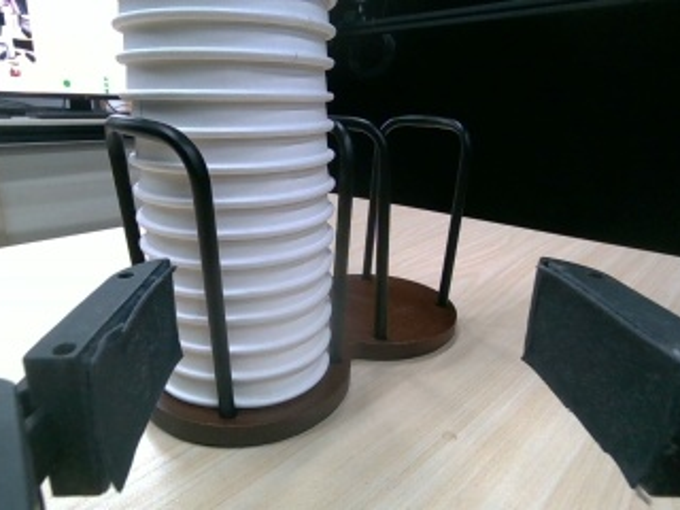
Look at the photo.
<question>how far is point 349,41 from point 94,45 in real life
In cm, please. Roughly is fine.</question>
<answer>Roughly 89cm</answer>
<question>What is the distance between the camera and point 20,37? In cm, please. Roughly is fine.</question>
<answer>Roughly 140cm</answer>
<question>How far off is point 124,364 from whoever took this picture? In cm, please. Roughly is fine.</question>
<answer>Roughly 7cm</answer>
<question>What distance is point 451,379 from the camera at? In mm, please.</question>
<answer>Roughly 249mm</answer>
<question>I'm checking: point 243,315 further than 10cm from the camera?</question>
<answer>Yes</answer>
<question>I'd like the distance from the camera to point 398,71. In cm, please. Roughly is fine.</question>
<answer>Roughly 145cm</answer>
